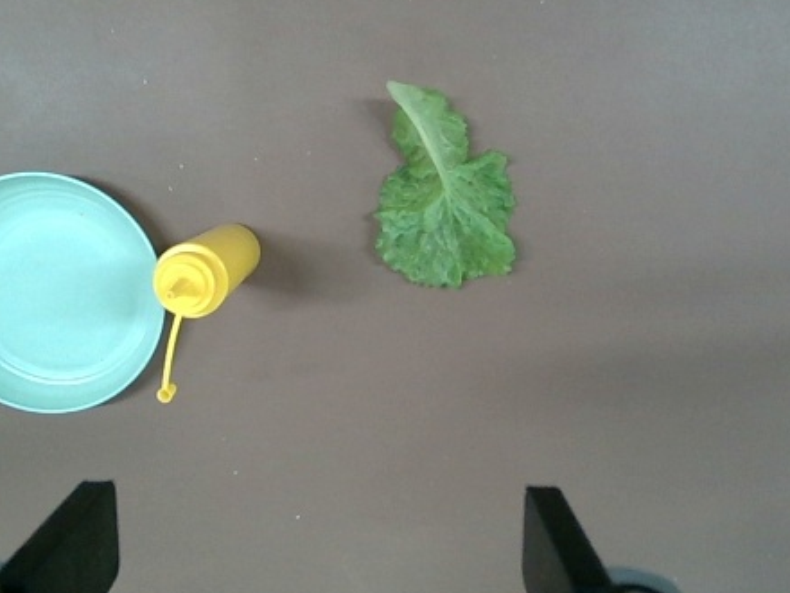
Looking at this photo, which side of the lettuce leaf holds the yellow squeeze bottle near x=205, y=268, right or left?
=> Left.
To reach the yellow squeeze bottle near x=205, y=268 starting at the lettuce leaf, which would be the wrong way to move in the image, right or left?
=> Right.
